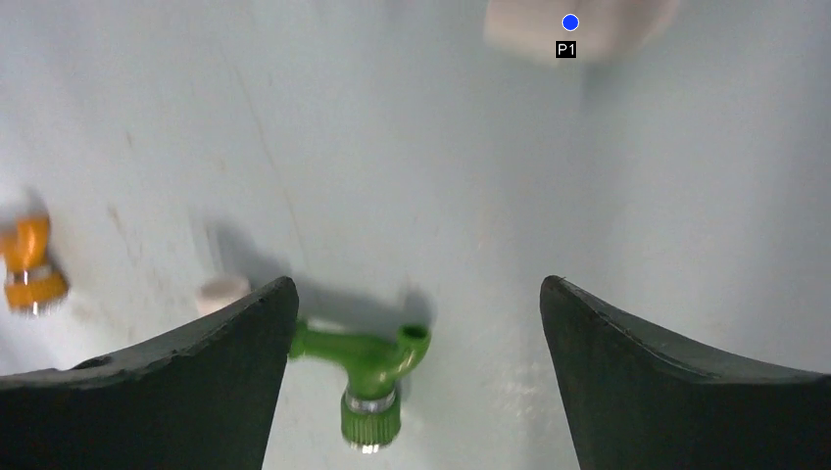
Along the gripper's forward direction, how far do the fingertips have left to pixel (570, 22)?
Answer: 8.2 cm
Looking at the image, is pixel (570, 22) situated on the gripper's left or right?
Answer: right
